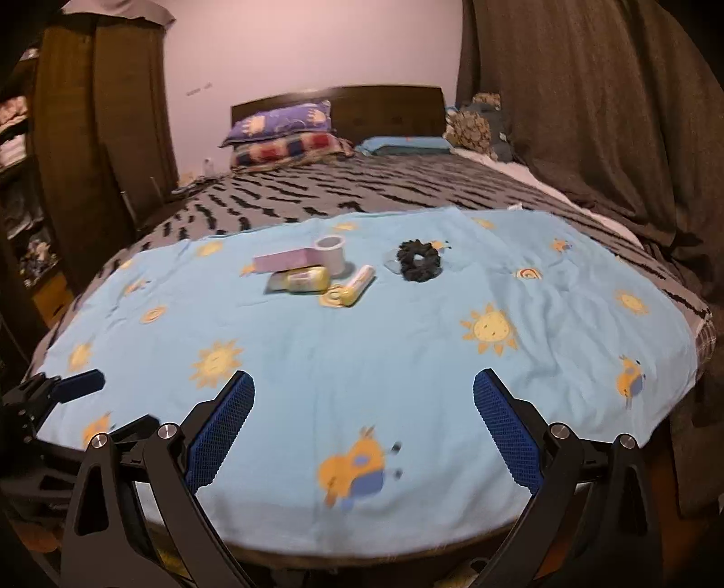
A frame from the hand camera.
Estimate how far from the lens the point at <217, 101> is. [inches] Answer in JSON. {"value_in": 55.2}
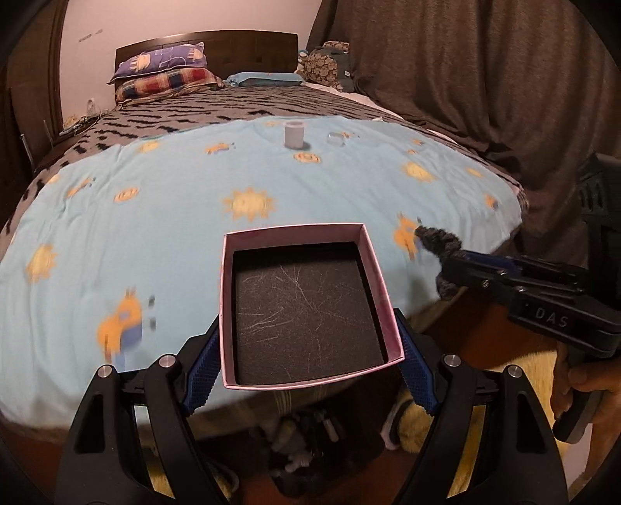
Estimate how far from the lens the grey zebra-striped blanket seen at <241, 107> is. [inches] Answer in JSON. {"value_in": 27.3}
